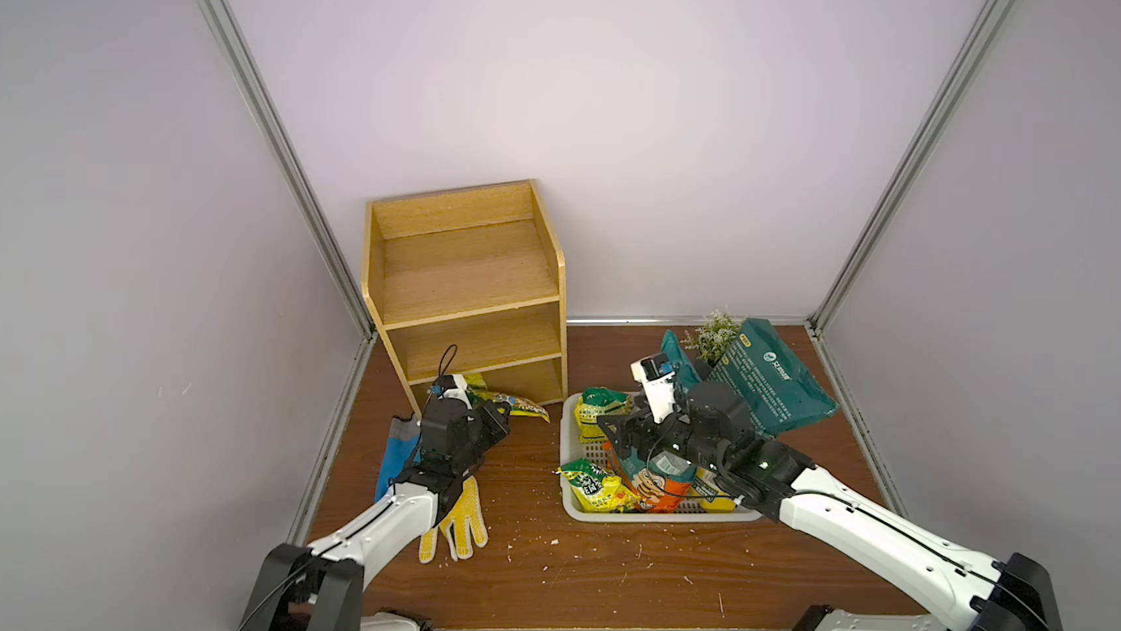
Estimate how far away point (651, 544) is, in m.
0.874
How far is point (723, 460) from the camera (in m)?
0.578
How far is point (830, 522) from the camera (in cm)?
49.3
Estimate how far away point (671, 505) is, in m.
0.853
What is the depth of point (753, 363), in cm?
80.4
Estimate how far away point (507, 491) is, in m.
0.941
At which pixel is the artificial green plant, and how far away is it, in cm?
(711, 340), 96.7 cm
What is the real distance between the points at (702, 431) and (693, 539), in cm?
39.4
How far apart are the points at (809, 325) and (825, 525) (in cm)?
89.2
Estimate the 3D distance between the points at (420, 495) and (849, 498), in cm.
49.9
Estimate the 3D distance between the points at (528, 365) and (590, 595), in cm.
43.3
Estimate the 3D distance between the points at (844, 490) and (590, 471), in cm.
41.3
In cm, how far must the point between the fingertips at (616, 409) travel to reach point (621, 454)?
10.0
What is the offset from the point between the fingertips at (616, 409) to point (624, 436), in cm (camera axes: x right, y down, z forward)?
0.0, 2.9, -9.8
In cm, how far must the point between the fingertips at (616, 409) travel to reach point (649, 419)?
10.6
